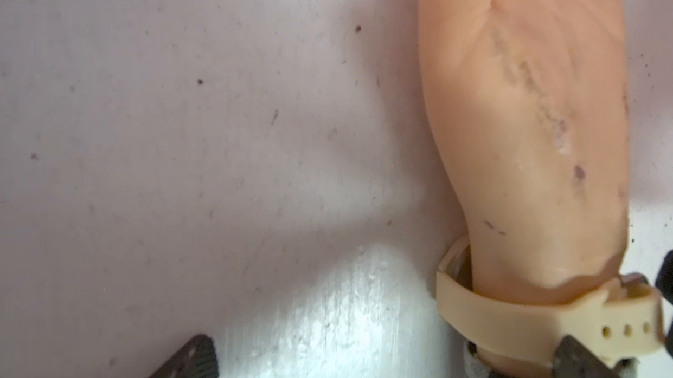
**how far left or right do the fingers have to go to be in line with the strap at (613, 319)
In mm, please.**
Just about 68 millimeters to the right.

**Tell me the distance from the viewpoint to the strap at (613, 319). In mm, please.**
Its depth is about 105 millimeters.

